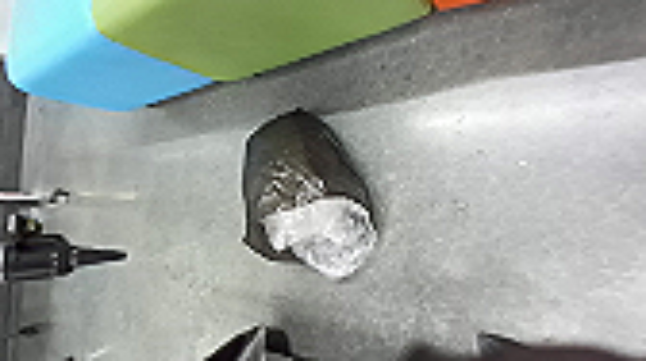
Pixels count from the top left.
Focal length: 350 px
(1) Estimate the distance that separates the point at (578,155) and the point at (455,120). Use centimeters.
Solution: Around 21.9 cm, point to point.
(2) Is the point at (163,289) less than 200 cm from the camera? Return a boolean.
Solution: True
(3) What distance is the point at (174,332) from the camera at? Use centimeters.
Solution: Roughly 119.2 cm.
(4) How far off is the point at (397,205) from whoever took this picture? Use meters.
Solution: It's about 0.769 m away.
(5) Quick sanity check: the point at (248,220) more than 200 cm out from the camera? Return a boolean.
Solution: False
